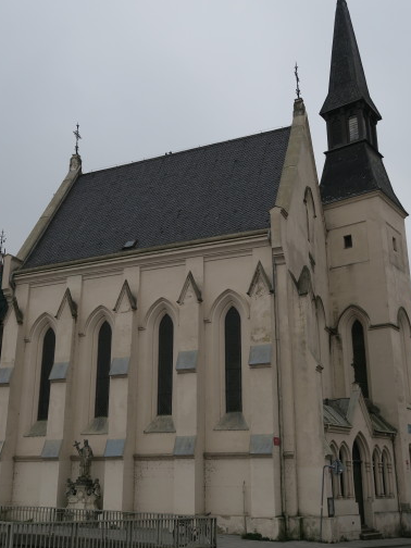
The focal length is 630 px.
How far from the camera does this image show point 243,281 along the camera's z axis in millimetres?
24265

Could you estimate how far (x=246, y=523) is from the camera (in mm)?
21041

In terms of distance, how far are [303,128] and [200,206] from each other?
5914mm

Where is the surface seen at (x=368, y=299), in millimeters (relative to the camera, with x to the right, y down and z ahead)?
(7453, 1173, 28962)

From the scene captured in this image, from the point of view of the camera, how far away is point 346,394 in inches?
1103

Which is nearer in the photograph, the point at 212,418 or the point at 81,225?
the point at 212,418

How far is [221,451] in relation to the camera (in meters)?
22.6

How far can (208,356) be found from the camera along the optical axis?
24137 millimetres

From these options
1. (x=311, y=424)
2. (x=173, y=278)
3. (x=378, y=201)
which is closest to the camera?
(x=311, y=424)

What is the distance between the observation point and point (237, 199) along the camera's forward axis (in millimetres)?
27047

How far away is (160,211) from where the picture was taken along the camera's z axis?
29024 millimetres

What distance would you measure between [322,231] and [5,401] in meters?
16.8

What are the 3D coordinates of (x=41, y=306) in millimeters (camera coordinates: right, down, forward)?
(-7450, 1459, 28455)

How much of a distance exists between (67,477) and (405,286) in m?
17.8

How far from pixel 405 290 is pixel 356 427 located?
29.7 feet

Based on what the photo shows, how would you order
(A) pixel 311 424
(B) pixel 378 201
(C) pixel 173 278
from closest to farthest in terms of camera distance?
(A) pixel 311 424 < (C) pixel 173 278 < (B) pixel 378 201

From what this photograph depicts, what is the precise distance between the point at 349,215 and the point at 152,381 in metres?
13.1

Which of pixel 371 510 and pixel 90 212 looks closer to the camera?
pixel 371 510

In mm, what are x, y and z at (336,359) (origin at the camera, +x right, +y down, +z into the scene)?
(5991, 3905, 28818)

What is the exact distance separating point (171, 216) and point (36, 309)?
7453mm

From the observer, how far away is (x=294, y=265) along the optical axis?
24.8 m

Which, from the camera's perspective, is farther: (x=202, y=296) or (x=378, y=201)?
(x=378, y=201)

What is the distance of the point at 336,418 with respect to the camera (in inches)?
929
